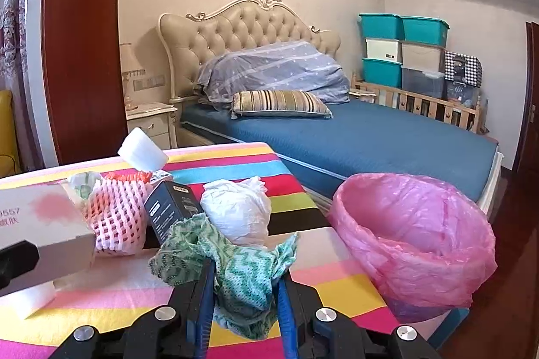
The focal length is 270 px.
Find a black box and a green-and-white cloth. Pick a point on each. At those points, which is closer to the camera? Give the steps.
Black box: at (172, 202), depth ~ 23.9 cm
Green-and-white cloth: at (246, 275), depth ~ 10.5 cm
Comparison: 10.5 < 23.9
Answer: green-and-white cloth
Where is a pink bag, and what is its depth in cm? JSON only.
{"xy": [420, 239], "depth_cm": 38.6}
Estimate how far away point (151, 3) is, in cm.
158.7
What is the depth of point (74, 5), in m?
0.55
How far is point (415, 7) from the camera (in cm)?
258.1
